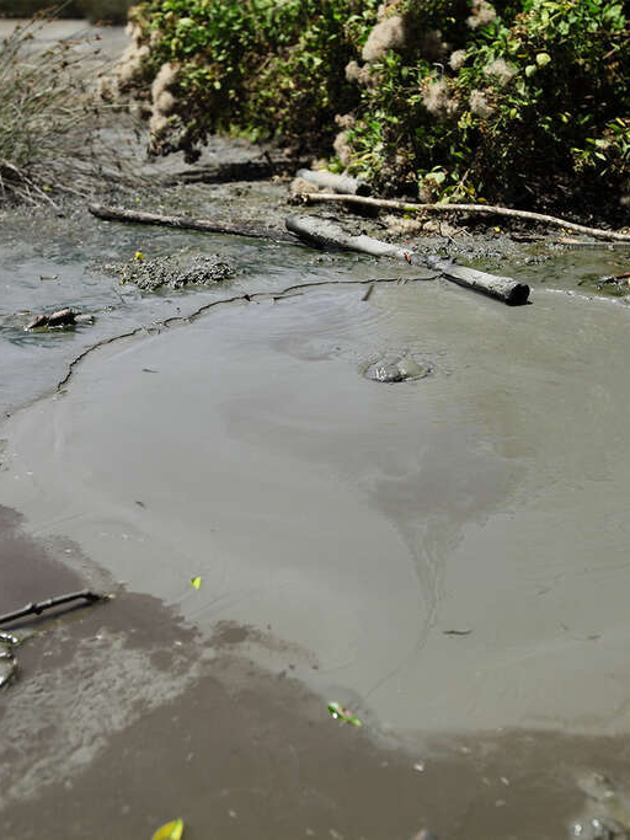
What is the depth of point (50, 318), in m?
4.523
